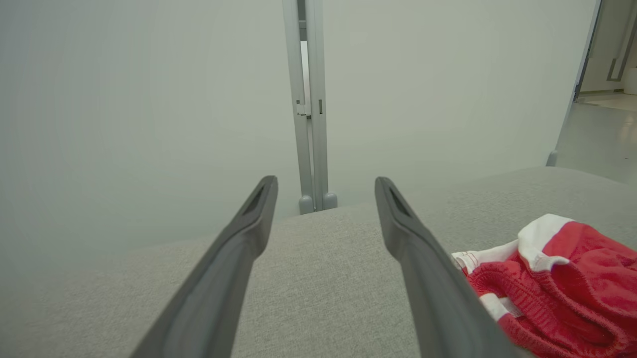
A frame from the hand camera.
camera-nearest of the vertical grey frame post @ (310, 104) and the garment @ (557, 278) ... the garment
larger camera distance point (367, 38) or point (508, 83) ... point (508, 83)
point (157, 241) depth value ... 61 cm
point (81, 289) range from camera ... 25 cm
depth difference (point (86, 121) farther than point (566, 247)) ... 25 cm
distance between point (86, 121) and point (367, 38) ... 63 cm
